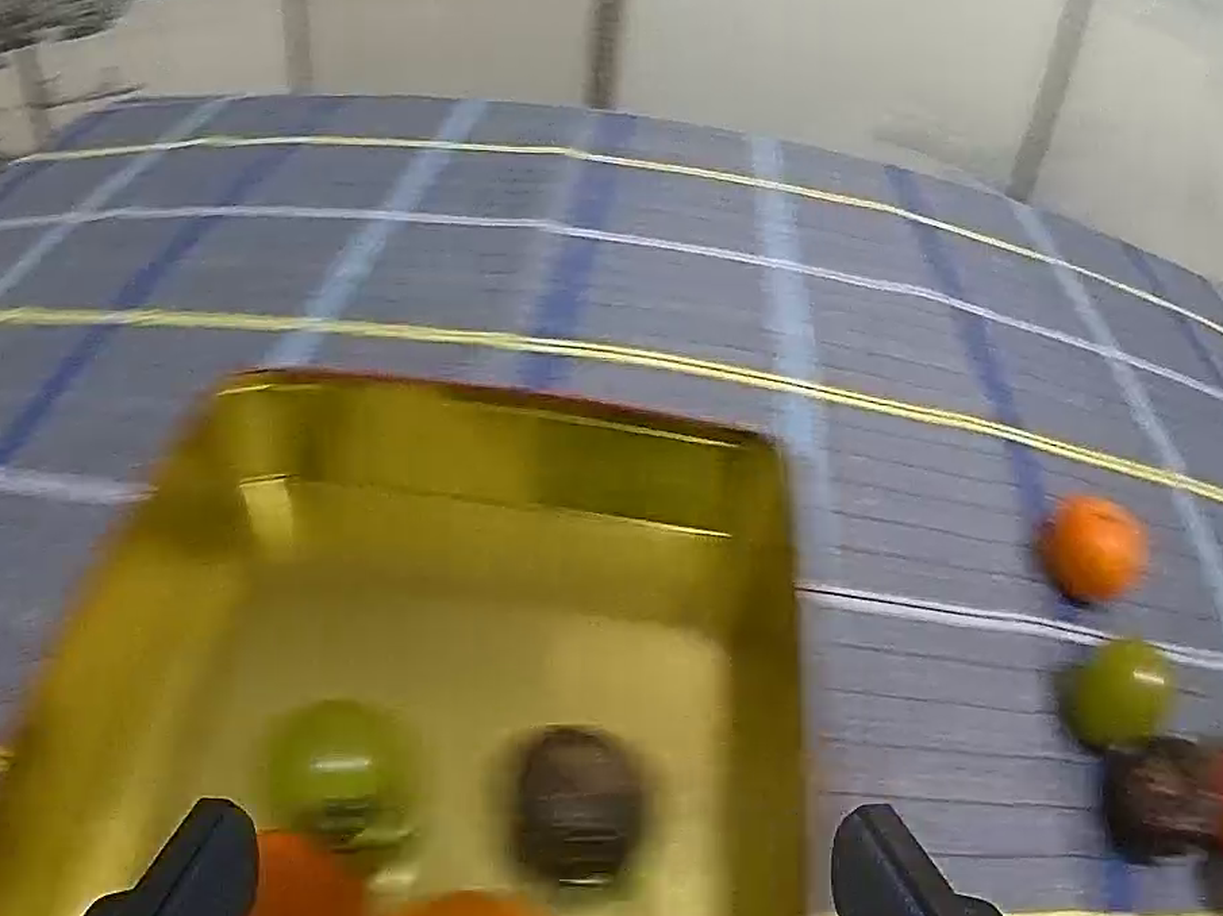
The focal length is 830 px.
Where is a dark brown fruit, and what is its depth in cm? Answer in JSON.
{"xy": [580, 803], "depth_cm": 17.8}
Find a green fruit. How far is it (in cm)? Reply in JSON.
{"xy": [335, 772], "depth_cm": 17.7}
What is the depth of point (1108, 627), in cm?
25.5
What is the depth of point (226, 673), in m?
0.23
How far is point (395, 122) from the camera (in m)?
0.49
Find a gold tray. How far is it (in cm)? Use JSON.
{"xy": [402, 480], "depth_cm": 26.4}
